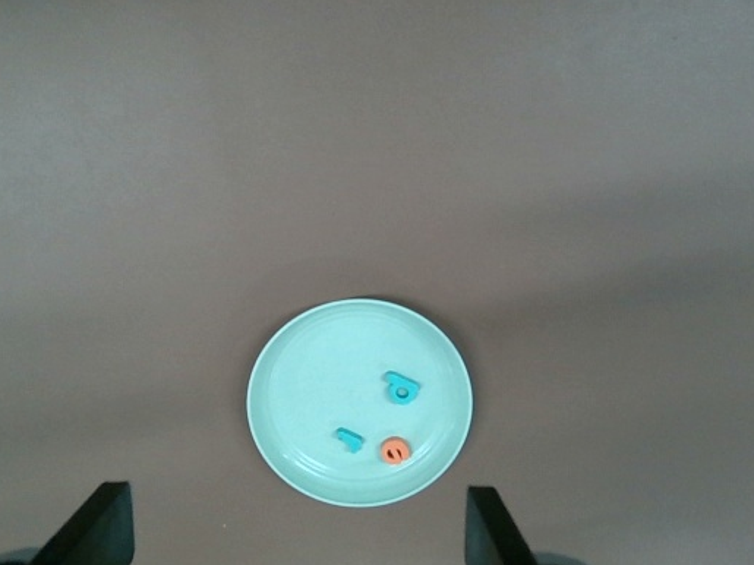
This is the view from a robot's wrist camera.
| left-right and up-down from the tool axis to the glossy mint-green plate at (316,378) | left: 0.8 cm / down: 5.9 cm |
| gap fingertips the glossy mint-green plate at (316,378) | 35.2 cm |
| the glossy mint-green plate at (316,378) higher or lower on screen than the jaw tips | higher |
